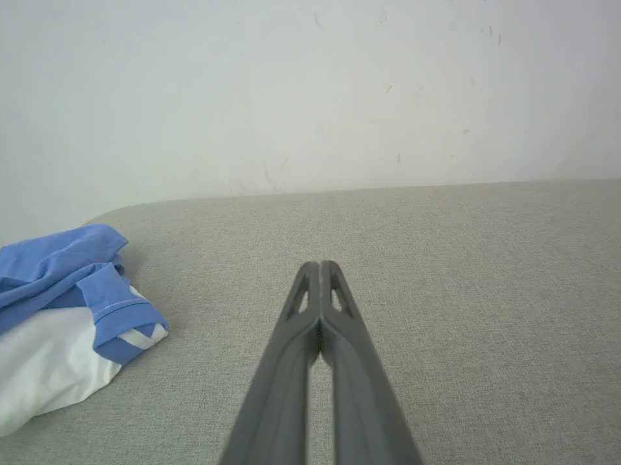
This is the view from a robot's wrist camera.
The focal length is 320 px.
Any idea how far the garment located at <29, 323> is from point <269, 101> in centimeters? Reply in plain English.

Just about 46.4cm.

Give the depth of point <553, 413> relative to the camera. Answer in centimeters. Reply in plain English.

20.1cm.

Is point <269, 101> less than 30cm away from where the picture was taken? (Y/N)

N.

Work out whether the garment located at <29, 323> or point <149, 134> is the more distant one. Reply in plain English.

I'd go with point <149, 134>.

